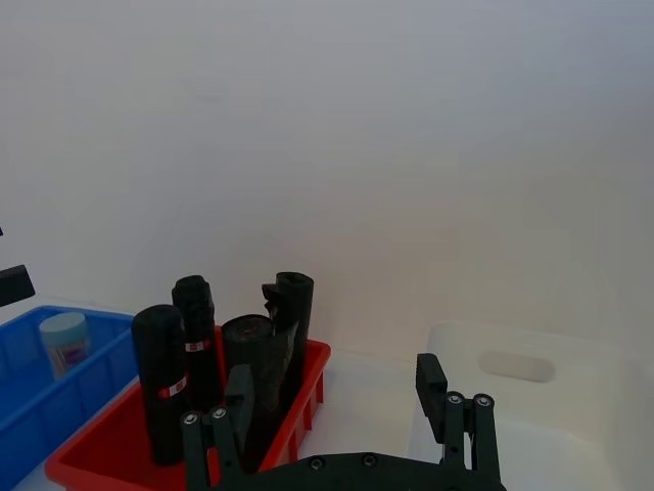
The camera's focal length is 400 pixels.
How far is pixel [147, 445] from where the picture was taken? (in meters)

It's about 0.415 m away.

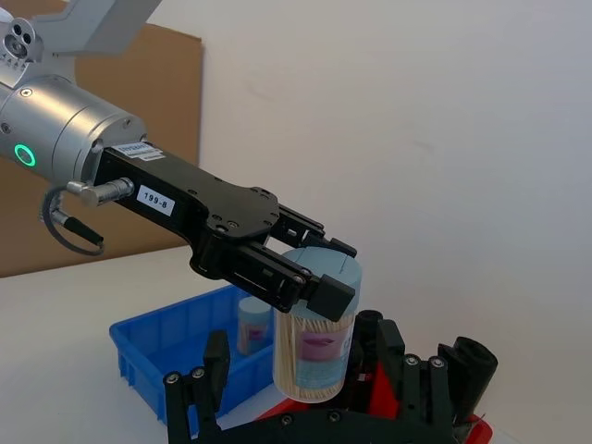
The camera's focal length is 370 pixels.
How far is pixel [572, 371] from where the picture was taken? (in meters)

It's about 0.429 m away.

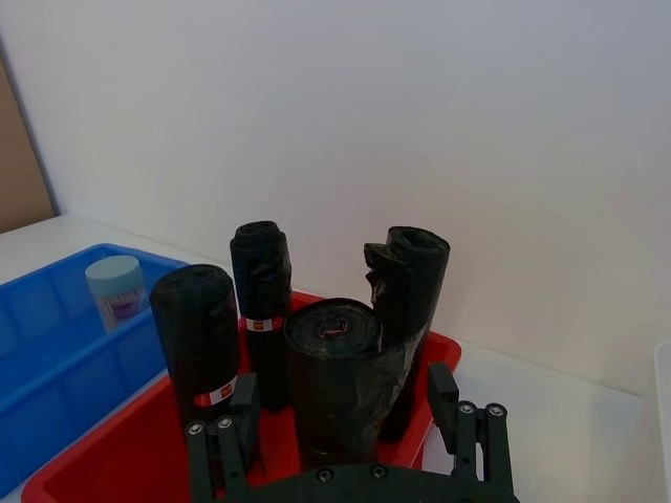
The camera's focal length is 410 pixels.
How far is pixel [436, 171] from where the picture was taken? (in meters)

It's about 0.382 m away.

